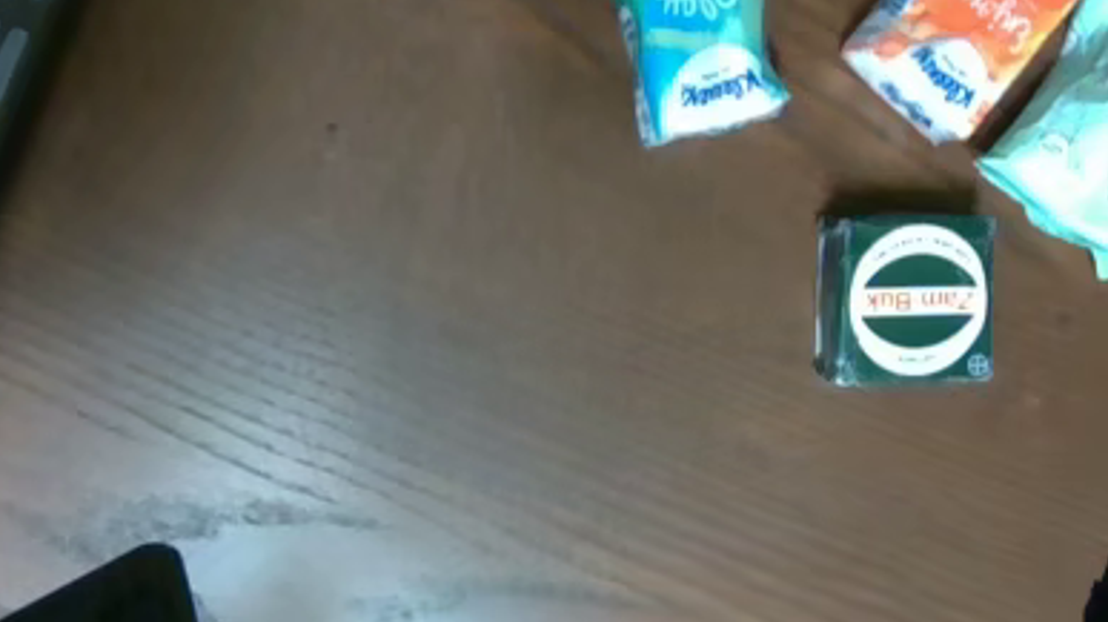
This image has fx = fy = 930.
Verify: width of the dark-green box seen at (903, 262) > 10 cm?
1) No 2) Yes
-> 1)
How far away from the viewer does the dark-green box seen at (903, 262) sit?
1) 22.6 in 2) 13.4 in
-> 2)
